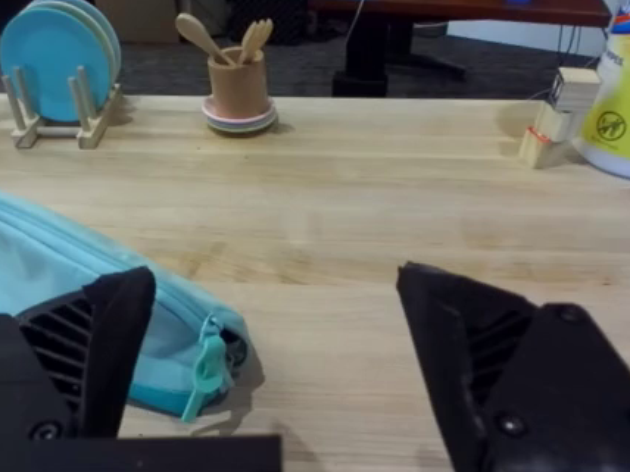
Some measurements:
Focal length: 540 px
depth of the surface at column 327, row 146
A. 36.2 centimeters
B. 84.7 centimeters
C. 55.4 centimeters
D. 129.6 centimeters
C. 55.4 centimeters

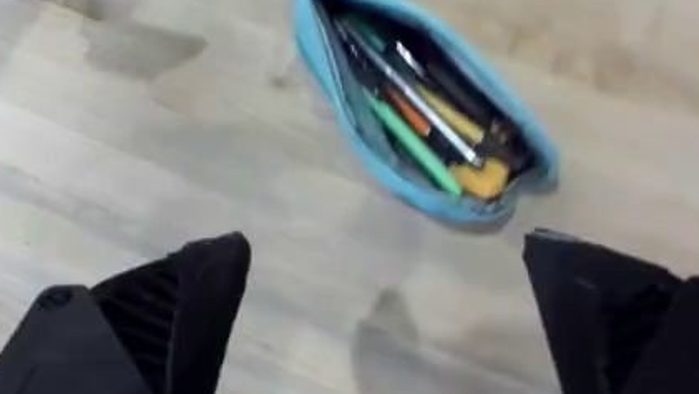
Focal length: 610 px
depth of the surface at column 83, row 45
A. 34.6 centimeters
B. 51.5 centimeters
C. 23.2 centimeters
B. 51.5 centimeters

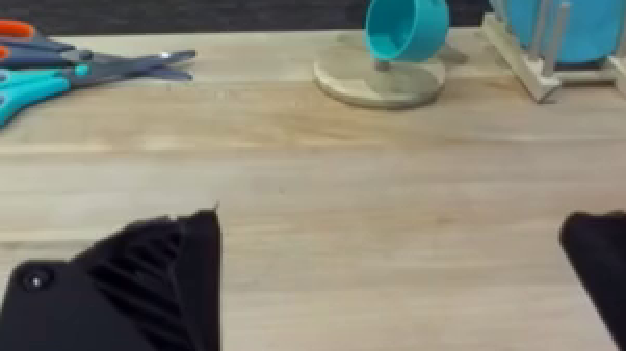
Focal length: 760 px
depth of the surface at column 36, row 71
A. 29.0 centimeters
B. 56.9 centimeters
B. 56.9 centimeters

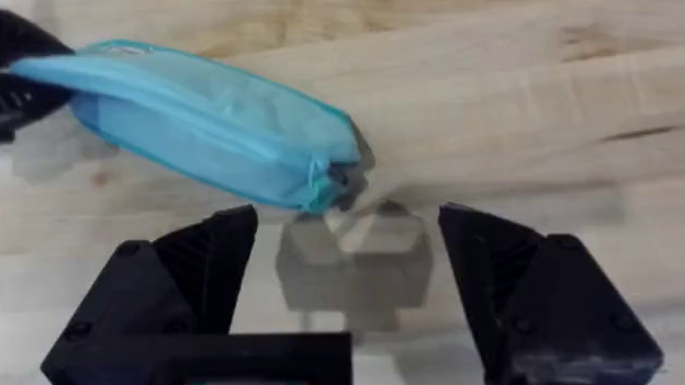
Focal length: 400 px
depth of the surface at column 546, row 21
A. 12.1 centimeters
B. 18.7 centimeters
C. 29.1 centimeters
C. 29.1 centimeters

